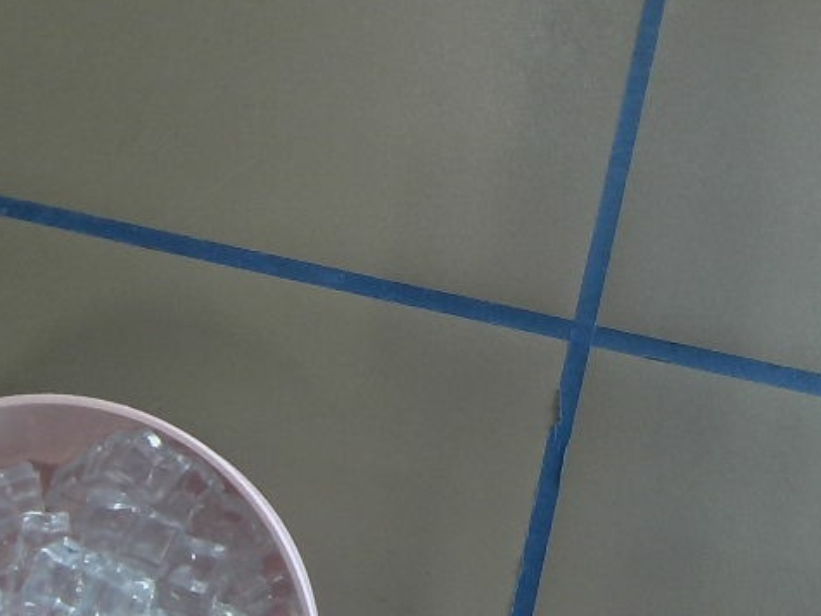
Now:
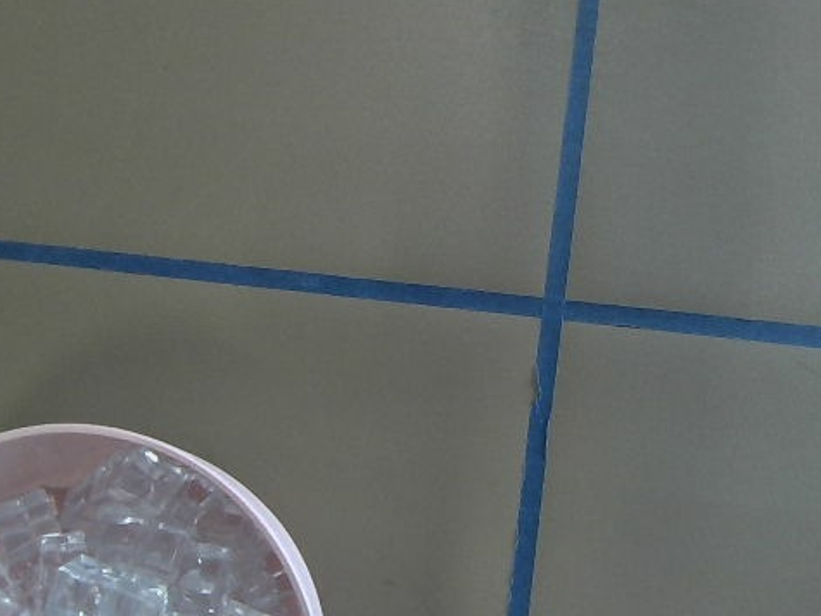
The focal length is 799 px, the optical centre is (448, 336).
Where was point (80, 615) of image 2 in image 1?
[57, 601]
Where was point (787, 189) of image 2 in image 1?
out of view
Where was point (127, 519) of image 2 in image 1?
[116, 505]
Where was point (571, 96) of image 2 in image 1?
[621, 119]
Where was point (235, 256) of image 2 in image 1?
[258, 243]
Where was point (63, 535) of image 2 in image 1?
[46, 514]
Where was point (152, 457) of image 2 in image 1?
[154, 441]
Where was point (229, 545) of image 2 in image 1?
[225, 544]
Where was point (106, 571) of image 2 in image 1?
[90, 558]
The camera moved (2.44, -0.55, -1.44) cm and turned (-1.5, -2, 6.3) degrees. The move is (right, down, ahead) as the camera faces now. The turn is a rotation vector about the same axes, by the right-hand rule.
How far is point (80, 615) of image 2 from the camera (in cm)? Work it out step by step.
Match in image 1: (57, 601)
Lens distortion: small
With the camera's turn undone = (57, 601) rotated by (1.5, 2, -6.3) degrees = (124, 613)
Parallax in x = 124 − 80 = 44 px
Pixels from centre = 124 − 448 = -324 px
Depth = (focal length × move right − pixels from centre × move ahead) ÷ parallax = (799 × 2.44 − (-324) × (-1.44)) ÷ 44 = (1949.56 − 466.56) ÷ 44 = 1483 ÷ 44 = 33.7 cm
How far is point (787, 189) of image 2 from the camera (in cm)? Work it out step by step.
Match in image 1: out of view, so can't triangulate
Estimated depth ≈ 38.2 cm
